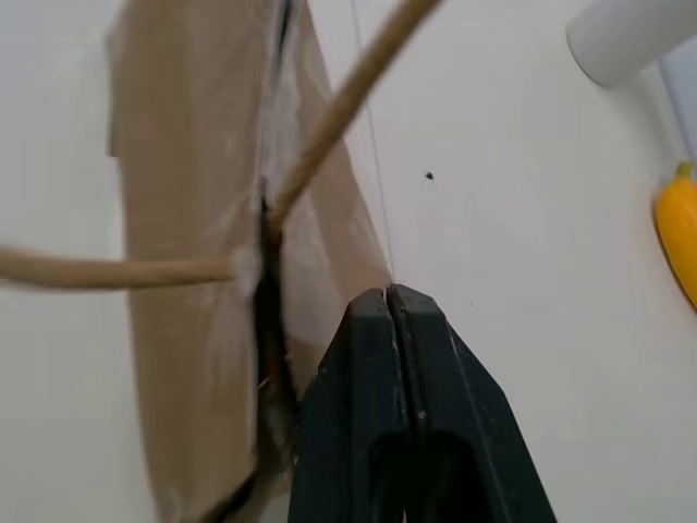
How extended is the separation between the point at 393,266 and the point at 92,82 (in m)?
0.17

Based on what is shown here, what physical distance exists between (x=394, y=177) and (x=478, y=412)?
22.0 cm

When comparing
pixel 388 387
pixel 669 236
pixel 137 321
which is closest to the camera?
pixel 388 387

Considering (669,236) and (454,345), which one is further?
(669,236)

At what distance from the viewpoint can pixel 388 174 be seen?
26.6 cm

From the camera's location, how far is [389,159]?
27.0 cm

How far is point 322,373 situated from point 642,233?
43.0cm

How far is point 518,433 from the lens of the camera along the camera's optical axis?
6.1 centimetres

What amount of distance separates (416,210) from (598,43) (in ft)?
0.96

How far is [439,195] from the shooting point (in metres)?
0.28

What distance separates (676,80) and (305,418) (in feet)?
2.02

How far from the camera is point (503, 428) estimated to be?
61 millimetres

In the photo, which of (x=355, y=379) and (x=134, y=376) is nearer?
(x=355, y=379)

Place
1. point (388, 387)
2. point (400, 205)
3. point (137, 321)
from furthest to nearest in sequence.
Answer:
point (400, 205), point (137, 321), point (388, 387)

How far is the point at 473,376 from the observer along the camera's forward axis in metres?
0.07

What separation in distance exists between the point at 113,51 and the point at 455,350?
204 mm

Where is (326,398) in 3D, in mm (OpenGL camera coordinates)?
(-2, -20, -64)

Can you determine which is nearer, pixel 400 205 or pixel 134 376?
pixel 134 376

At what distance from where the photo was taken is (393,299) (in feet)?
0.27

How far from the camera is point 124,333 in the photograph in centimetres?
16.7

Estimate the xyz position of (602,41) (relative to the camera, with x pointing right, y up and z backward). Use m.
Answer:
(0.244, 0.206, -0.399)

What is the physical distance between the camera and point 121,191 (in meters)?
0.18

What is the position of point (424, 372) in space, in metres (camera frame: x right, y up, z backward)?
(0.012, -0.016, -0.064)
